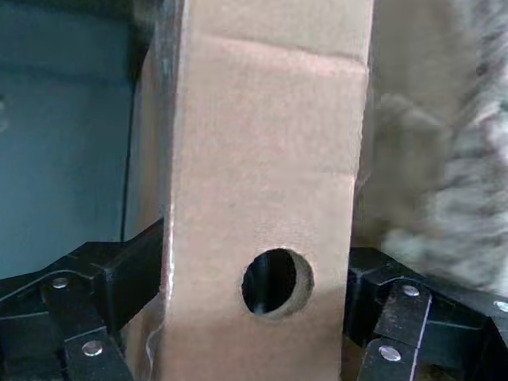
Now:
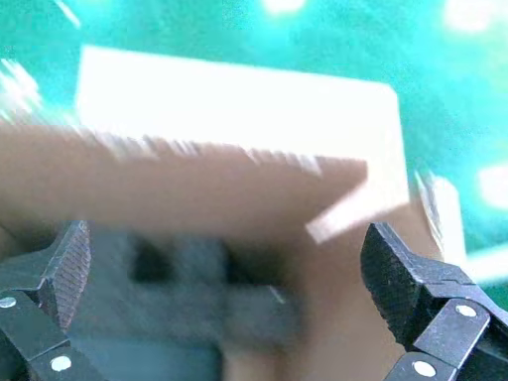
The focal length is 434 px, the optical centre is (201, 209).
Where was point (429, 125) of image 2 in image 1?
out of view
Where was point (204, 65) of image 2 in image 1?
out of view
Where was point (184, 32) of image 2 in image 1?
out of view
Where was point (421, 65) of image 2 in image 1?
out of view
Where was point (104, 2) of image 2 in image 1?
out of view
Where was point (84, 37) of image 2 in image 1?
out of view
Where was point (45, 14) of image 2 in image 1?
out of view
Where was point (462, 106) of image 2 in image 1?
out of view
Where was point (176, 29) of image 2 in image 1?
out of view
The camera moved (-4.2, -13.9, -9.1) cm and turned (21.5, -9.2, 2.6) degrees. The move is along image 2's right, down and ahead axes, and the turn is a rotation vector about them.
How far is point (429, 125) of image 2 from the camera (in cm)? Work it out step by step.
In image 1: out of view, so can't triangulate
Depth by eye ~ 50.8 cm
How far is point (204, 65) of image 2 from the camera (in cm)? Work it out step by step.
In image 1: out of view, so can't triangulate
Depth by eye ~ 49.5 cm
